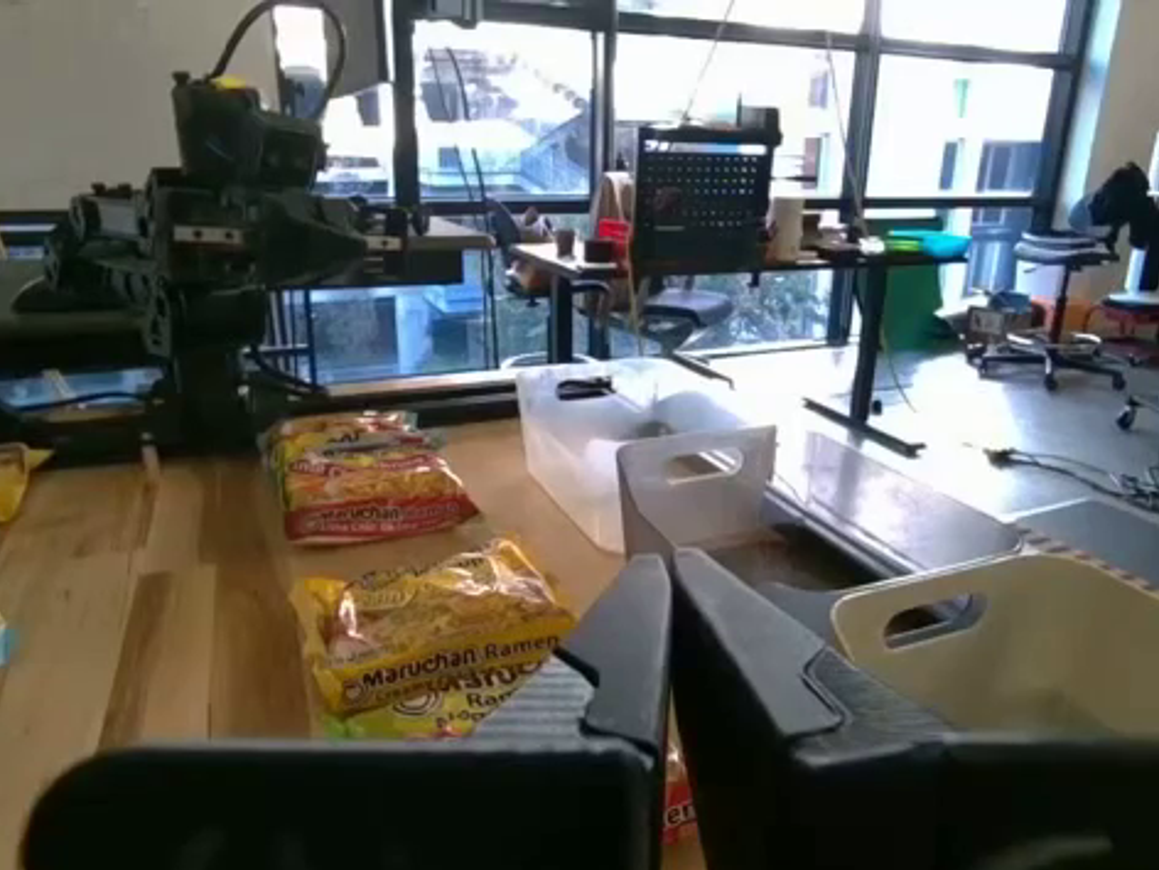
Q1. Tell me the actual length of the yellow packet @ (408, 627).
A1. 4.8 inches

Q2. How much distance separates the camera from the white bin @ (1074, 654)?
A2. 13.9 inches

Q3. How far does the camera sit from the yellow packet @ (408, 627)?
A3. 15.2 inches

